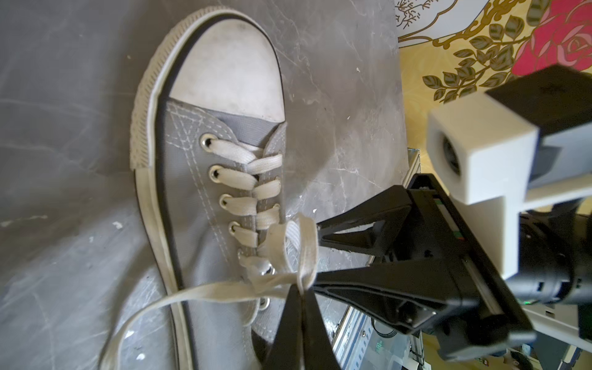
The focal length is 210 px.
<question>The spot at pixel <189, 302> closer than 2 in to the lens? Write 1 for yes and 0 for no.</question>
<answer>0</answer>
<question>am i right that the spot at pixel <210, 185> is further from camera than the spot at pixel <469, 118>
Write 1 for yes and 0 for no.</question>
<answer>1</answer>
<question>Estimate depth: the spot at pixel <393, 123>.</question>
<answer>Roughly 16.3 in from the viewpoint.</answer>
